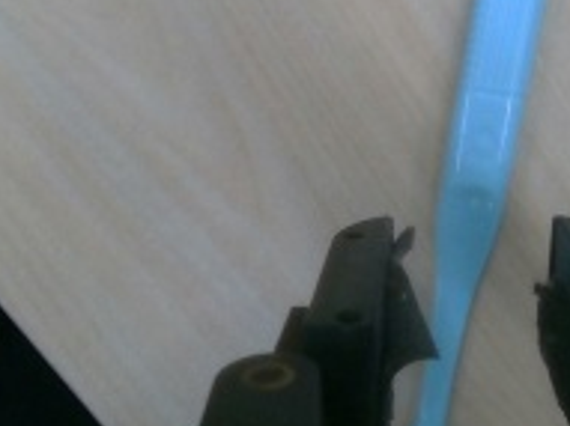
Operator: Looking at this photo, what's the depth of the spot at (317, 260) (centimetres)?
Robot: 13.7 centimetres
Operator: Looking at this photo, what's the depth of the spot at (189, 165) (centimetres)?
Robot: 14.0 centimetres
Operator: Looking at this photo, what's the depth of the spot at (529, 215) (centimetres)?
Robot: 12.4 centimetres
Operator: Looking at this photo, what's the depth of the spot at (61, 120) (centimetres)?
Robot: 14.5 centimetres
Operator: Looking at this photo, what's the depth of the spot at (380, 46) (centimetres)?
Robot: 12.4 centimetres
